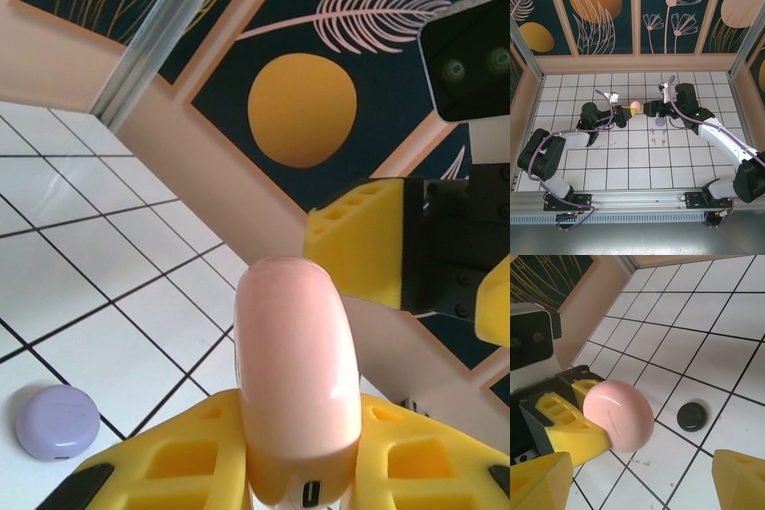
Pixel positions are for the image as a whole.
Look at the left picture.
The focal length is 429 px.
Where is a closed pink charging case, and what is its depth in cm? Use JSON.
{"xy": [296, 367], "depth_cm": 6.8}
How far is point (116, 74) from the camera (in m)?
0.703
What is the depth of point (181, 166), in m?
0.747
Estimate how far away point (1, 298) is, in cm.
32.3
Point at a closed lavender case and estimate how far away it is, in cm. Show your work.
Location: (56, 421)
Opposite edges: (58, 385), (58, 459)
Span in the image = 459 − 385 = 74 px
True span ≈ 4.6 cm
Depth = focal length × true span / span in the image = 429 × 4.6 / 74 = 26.7 cm
